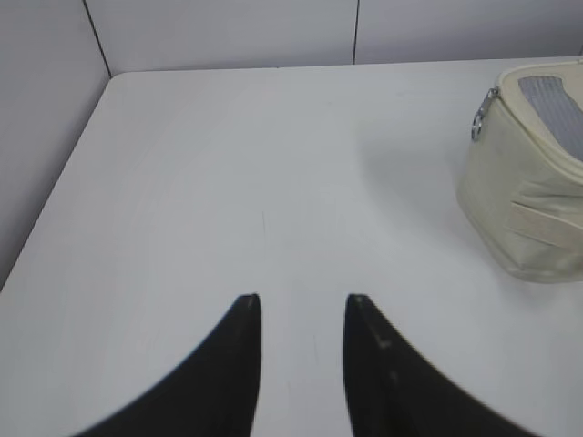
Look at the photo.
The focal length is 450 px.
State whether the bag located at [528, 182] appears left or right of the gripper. Right
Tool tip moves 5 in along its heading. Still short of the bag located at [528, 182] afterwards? Yes
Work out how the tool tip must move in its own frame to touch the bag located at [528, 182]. 7.0 in right, 1.3 in down, 9.1 in forward
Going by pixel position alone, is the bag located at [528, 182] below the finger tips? No
